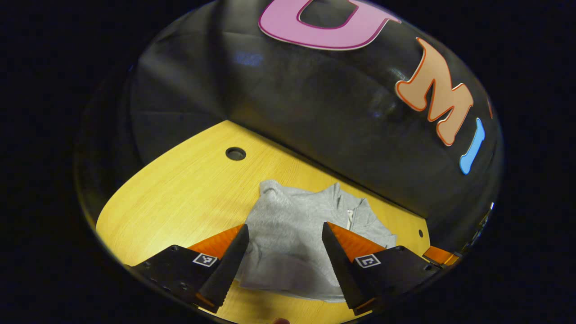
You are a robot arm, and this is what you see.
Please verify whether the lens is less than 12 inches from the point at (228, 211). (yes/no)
yes
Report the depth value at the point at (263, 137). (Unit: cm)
Estimated at 43.5 centimetres.
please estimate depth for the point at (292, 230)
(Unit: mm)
I'd estimate 236 millimetres.
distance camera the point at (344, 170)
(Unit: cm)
It's roughly 41.4 centimetres from the lens.
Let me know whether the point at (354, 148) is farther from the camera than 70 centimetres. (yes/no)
no
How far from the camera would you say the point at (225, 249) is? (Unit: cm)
The point at (225, 249) sits about 8.8 centimetres away.
